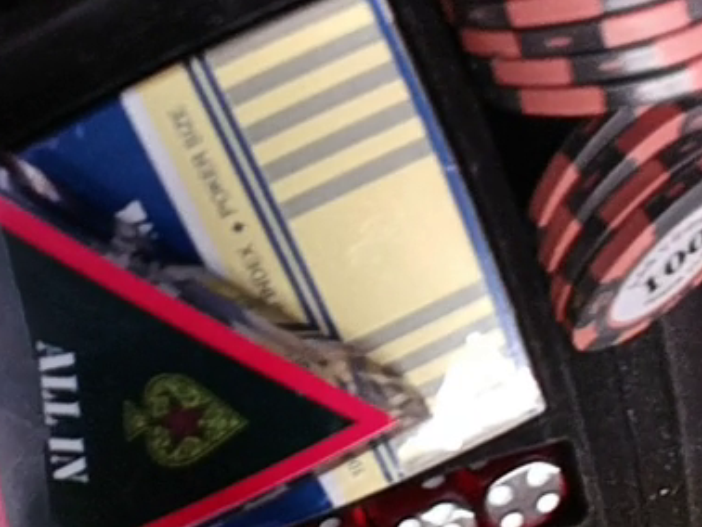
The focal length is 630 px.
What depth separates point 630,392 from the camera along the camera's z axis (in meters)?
0.115

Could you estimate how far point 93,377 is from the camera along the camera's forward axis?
68mm

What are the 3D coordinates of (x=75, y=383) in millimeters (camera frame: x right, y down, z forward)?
(-32, 14, 67)

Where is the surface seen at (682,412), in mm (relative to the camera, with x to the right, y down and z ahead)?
(70, 31, 118)

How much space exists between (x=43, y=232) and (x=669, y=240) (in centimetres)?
7.8

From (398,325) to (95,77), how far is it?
5.0cm

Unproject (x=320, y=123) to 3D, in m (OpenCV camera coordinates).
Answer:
(-0.004, -0.017, 0.075)

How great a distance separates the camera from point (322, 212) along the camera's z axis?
0.078m

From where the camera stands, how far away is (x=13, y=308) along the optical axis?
6.4 cm

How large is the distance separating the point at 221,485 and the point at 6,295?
3.4cm

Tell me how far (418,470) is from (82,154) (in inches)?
2.49

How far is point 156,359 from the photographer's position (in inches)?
2.69

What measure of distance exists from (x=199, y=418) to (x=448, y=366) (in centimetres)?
3.4

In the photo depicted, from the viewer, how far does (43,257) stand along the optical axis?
64mm

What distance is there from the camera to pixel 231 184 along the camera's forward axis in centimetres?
7.5

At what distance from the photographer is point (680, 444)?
0.121m

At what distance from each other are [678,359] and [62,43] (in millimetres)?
117

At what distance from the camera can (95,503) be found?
71mm
